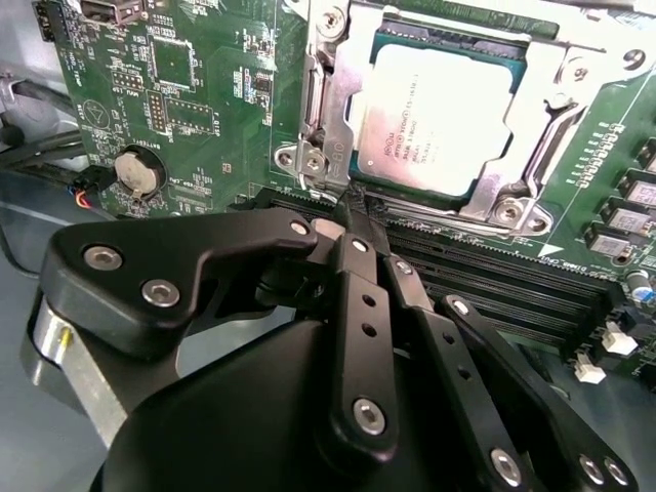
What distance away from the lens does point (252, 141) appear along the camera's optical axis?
15.5 cm

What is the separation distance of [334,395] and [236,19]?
0.393ft

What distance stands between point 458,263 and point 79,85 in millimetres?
168

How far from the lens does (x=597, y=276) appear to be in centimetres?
14.9

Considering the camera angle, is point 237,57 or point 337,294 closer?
point 337,294

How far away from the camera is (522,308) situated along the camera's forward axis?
0.538 feet

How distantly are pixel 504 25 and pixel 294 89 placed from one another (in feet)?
0.217

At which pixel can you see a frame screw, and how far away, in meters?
(313, 158), 0.145 meters

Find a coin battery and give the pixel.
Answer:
(138, 172)

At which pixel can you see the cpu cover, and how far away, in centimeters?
[330, 103], 13.1 centimeters

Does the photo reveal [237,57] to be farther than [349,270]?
Yes

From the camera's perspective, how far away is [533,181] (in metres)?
0.130

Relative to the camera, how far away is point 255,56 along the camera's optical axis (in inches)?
5.31

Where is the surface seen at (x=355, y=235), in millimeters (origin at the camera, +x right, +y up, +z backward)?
(9, 3, -122)

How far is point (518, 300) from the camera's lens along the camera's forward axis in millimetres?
162

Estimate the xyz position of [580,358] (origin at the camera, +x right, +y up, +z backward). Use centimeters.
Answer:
(10.0, -4.5, -15.7)

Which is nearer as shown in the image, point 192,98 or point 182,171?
point 192,98

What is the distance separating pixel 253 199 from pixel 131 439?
0.122 m

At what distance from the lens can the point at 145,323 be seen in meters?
0.065

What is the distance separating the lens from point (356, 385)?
0.215ft
